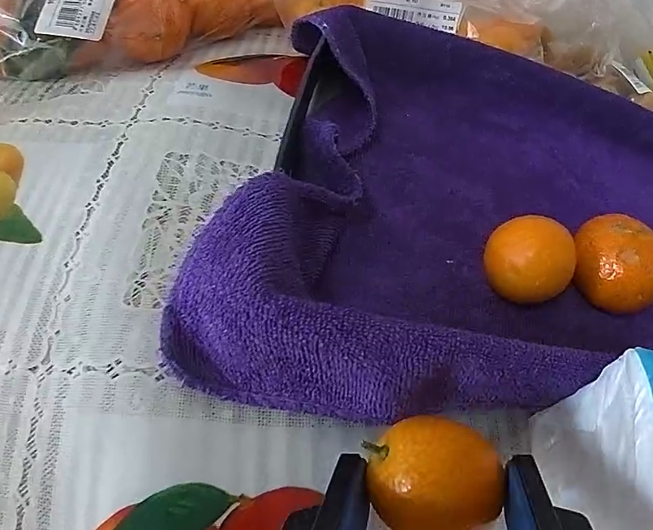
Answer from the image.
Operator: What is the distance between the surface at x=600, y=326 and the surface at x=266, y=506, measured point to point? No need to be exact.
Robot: 14 centimetres.
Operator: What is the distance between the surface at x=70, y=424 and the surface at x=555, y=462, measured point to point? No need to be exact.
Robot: 14 centimetres.
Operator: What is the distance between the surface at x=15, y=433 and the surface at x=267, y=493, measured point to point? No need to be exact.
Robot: 8 centimetres.
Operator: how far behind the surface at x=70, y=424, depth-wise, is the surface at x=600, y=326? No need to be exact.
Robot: 5 centimetres.
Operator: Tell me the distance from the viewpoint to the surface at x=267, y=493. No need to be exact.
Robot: 12 centimetres.
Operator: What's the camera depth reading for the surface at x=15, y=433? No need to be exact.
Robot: 12 centimetres.
